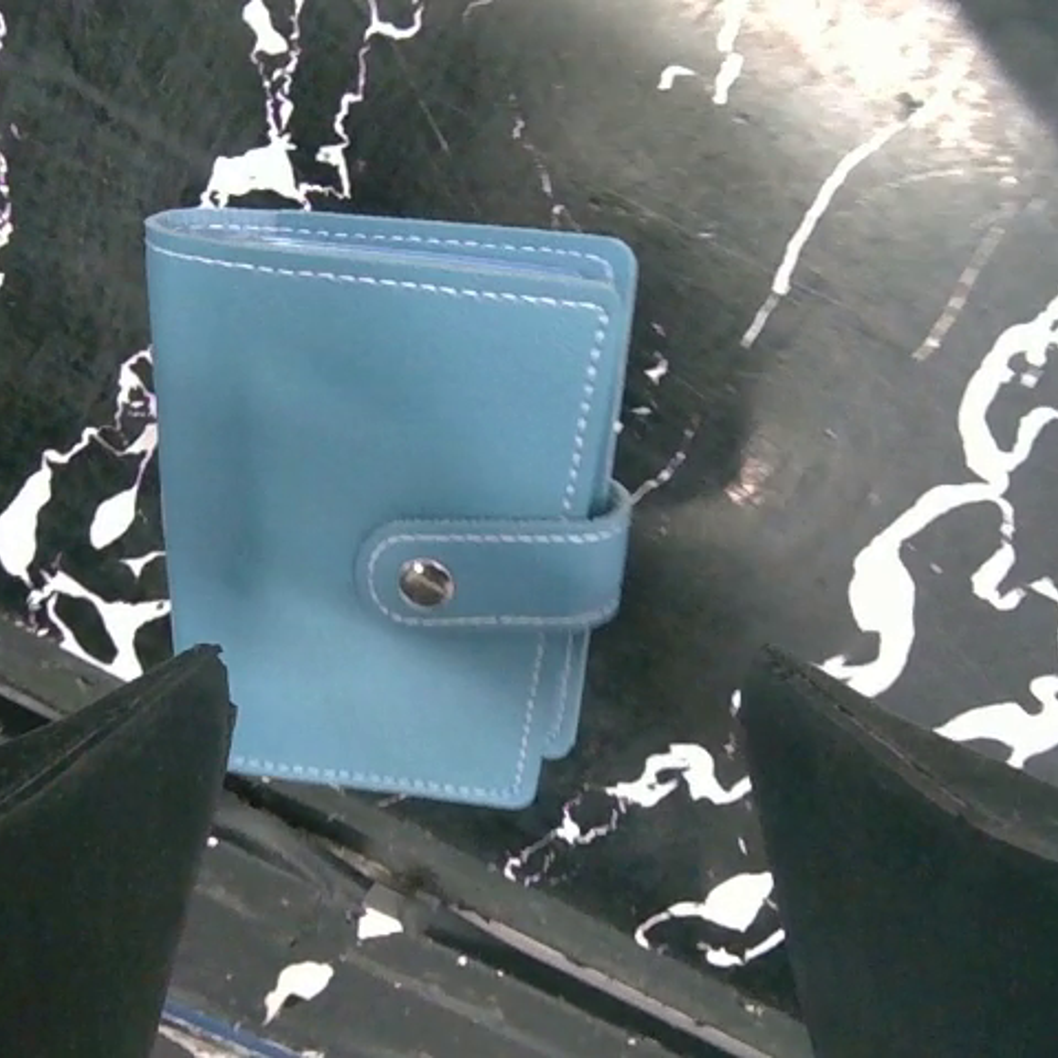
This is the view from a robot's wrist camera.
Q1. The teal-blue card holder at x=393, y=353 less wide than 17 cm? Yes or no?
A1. yes

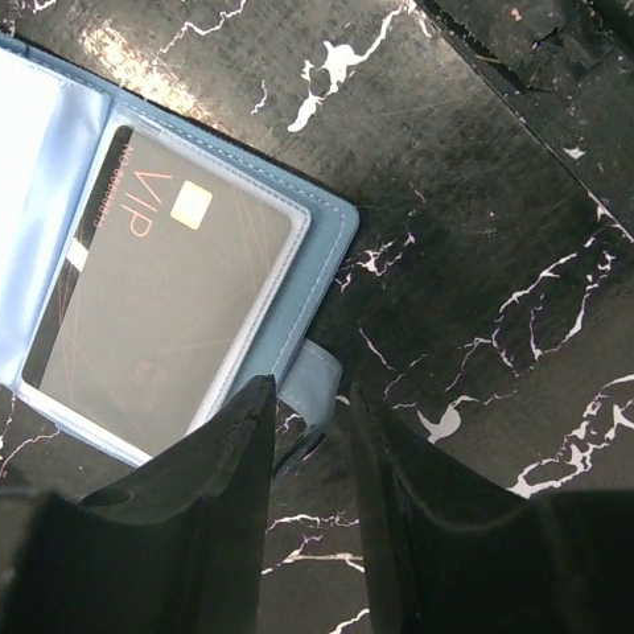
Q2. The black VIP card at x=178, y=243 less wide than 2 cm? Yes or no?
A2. no

